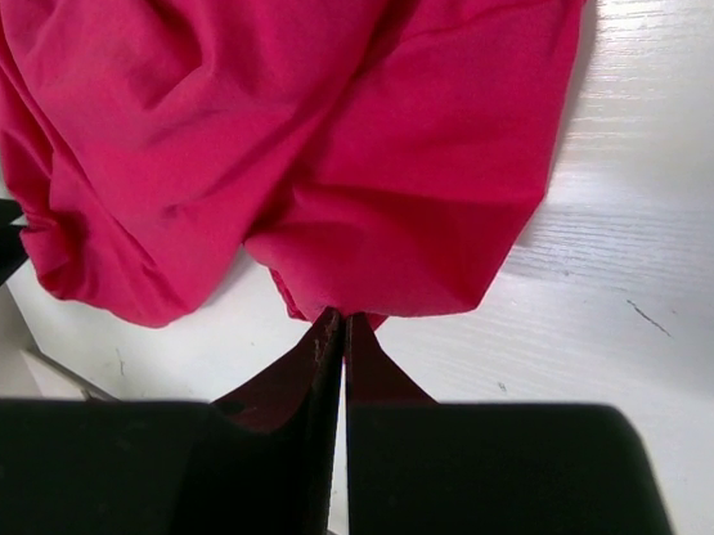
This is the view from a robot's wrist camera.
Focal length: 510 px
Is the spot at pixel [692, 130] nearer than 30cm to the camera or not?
yes
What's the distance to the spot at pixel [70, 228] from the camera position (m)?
about 0.402m
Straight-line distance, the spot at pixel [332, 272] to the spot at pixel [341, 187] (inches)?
about 1.5in
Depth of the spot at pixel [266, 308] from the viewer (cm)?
about 30.7cm
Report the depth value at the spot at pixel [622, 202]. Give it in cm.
about 15.6cm
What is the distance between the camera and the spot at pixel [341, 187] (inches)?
about 8.3in
